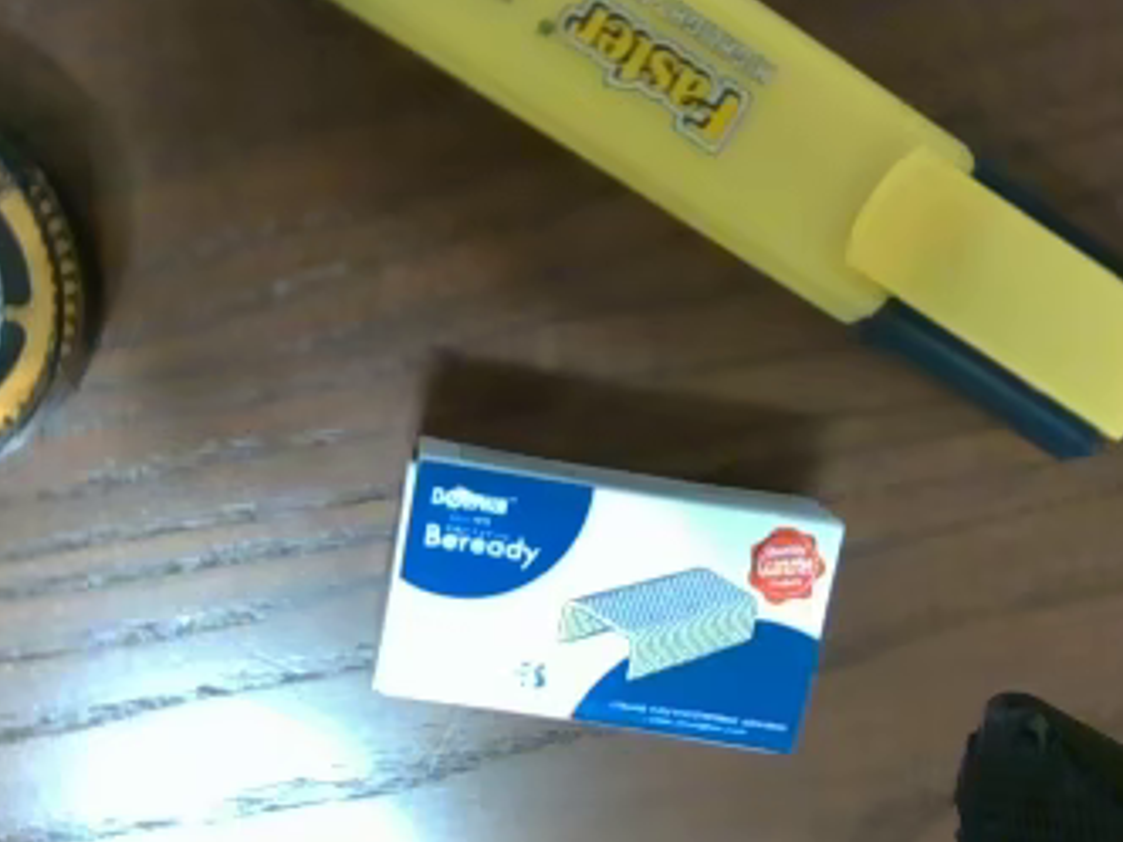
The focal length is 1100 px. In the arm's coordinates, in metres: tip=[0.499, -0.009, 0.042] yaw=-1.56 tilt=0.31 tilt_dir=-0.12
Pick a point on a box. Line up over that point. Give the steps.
Box: pixel (607, 596)
Going straight down, the gripper lands at: (444, 642)
Offset right in the image ~ 0.019 m
Offset up in the image ~ 0.006 m
Image right, in the arm's axes = (cos(yaw), sin(yaw)) = (cos(-1.56), sin(-1.56)) = (0.011, -1.000)
Image up, in the arm's axes = (-sin(yaw), cos(yaw)) = (1.000, 0.011)
Move = offset right * image right + offset up * image up = 0.019 * (0.011, -1.000) + 0.006 * (1.000, 0.011) = (0.006, -0.019) m
New position = tip + move = (0.499, -0.009) + (0.006, -0.019) = (0.505, -0.028) m
Distance to move = sqrt(0.006**2 + (-0.019)**2) = 0.01992 m
Lined up before the move (within 0.02 m)? 0.01992 < 0.02, so yes
